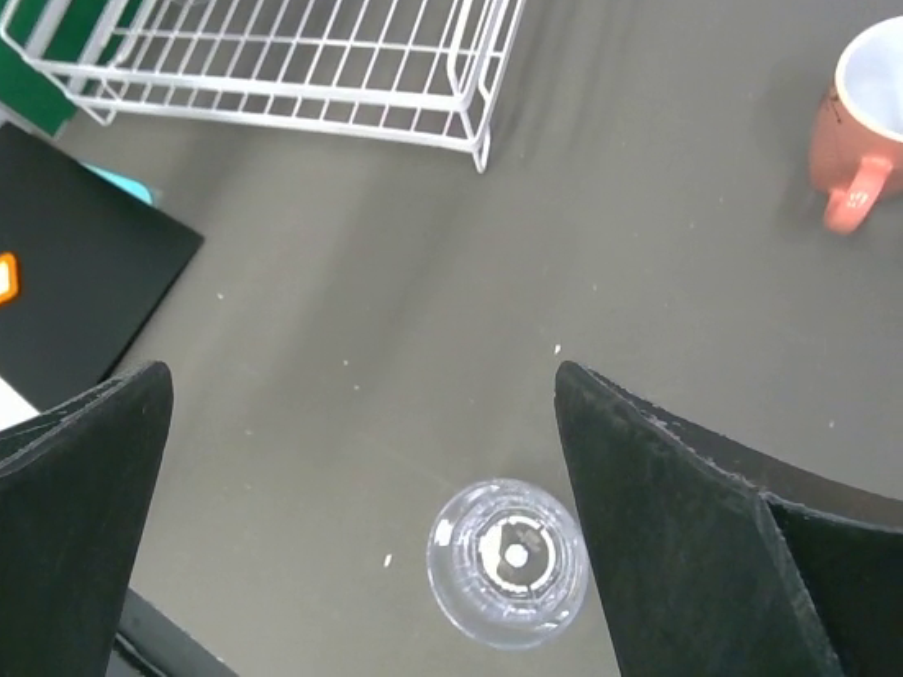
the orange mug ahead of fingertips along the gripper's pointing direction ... 20.7 cm
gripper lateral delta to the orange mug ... right 26.7 cm
